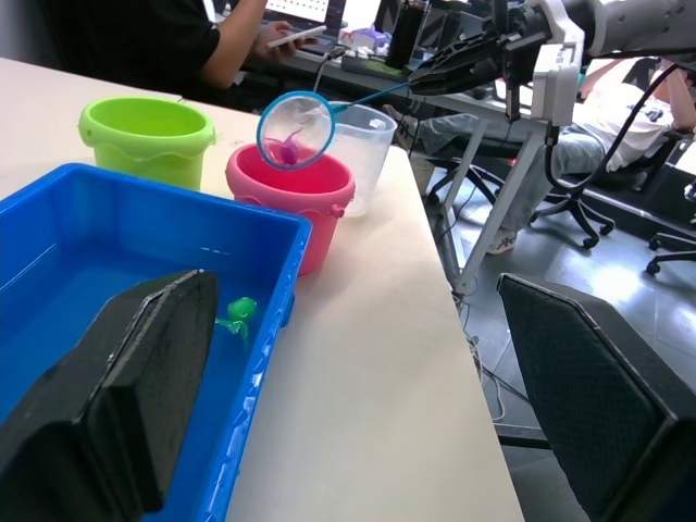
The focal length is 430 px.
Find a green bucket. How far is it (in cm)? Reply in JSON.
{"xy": [150, 138], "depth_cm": 33.4}
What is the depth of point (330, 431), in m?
0.25
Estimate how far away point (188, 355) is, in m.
0.08
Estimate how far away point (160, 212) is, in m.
0.31
